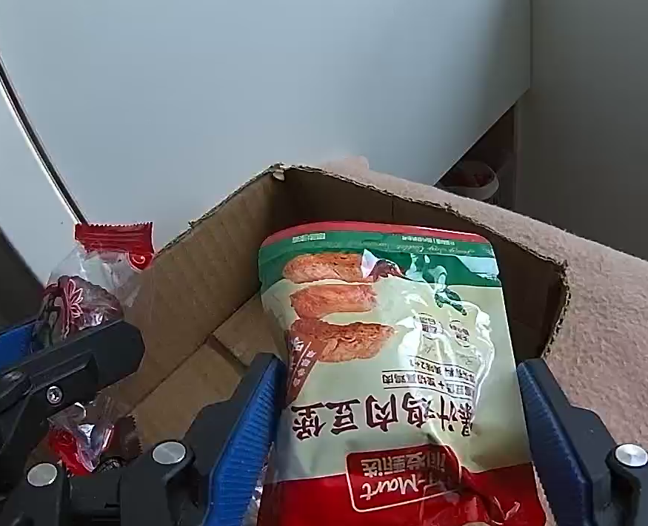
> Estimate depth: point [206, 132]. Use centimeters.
Point [206, 132] sits about 27.5 centimeters away.
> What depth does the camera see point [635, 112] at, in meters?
Maybe 0.514 meters.
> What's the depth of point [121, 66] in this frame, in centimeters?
21.5 centimeters.
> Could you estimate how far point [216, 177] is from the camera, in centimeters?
That's 29.4 centimeters.
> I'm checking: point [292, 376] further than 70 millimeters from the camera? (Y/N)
Y.
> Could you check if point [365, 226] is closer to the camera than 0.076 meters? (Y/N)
N.
